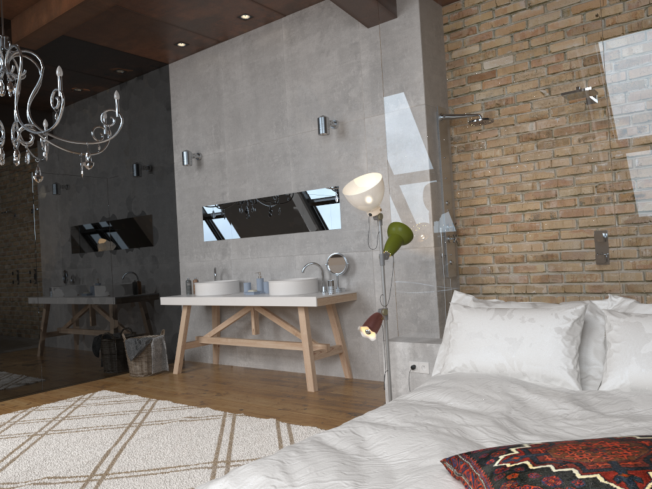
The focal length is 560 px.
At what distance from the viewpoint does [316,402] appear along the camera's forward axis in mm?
4202

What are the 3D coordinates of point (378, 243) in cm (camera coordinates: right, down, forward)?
(44, -1, 475)

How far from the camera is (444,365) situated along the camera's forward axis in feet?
9.93

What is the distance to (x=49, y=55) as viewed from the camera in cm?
534

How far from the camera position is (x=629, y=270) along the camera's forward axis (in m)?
3.03

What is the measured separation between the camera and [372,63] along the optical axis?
4.75 metres

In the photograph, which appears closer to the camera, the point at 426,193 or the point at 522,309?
the point at 522,309

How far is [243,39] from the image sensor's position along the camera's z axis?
568cm

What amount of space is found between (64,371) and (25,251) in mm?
1168

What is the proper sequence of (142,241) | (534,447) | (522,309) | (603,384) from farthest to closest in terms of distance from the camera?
(142,241) > (522,309) > (603,384) > (534,447)

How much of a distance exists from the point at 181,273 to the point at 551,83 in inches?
175

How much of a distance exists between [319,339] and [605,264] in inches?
107

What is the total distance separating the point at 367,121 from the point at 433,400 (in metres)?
2.80

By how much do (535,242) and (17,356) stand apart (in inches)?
172

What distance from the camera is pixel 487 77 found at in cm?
349

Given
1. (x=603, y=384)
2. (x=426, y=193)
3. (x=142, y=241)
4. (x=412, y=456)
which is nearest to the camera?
(x=412, y=456)

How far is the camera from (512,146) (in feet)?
11.2

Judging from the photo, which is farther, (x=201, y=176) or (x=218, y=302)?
(x=201, y=176)

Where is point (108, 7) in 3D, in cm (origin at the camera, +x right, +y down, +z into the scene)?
(-172, -187, 447)

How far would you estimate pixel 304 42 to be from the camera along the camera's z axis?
17.1ft

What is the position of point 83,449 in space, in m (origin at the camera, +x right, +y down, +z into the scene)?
(-1.45, 1.23, 3.39)

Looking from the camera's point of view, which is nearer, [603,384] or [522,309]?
[603,384]

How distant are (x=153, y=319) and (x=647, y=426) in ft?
16.6
